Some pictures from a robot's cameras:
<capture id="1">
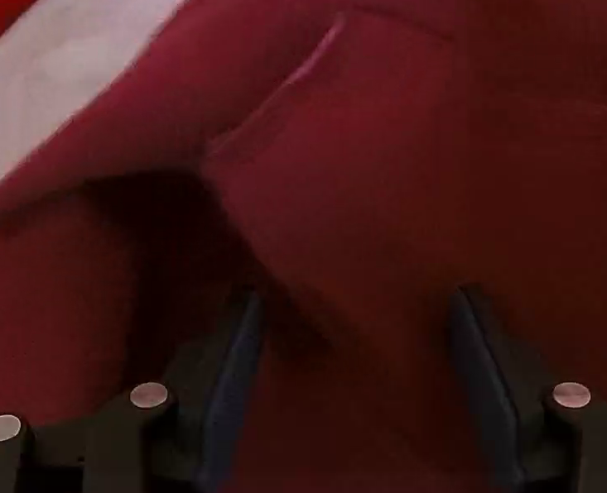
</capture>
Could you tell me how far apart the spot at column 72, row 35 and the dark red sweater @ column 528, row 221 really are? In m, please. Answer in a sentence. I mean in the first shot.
The dark red sweater @ column 528, row 221 lies at a distance from the spot at column 72, row 35 of about 0.319 metres.
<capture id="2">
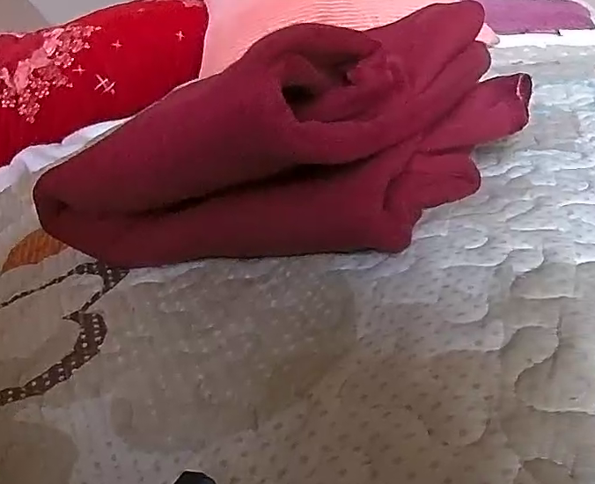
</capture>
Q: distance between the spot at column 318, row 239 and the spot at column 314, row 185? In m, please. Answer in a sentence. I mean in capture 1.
The Euclidean distance from the spot at column 318, row 239 to the spot at column 314, row 185 measures 0.014 metres.
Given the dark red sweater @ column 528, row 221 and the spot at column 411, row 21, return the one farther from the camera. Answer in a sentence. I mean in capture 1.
From the camera's viewpoint, the farther of the dark red sweater @ column 528, row 221 and the spot at column 411, row 21 is the spot at column 411, row 21.
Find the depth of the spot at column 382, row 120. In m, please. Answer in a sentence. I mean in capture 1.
Along the camera's viewing axis, the spot at column 382, row 120 is 0.130 metres out.
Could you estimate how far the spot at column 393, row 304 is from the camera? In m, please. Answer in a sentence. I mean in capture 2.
Seen from the camera, the spot at column 393, row 304 lies at a depth of 0.170 metres.
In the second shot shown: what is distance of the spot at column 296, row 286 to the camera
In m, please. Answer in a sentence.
The estimated depth of the spot at column 296, row 286 from the camera is 0.193 metres.
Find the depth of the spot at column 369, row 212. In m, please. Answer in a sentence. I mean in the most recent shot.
The estimated depth of the spot at column 369, row 212 from the camera is 0.192 metres.
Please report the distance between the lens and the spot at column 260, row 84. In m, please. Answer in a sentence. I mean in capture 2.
The depth of the spot at column 260, row 84 is 0.179 metres.
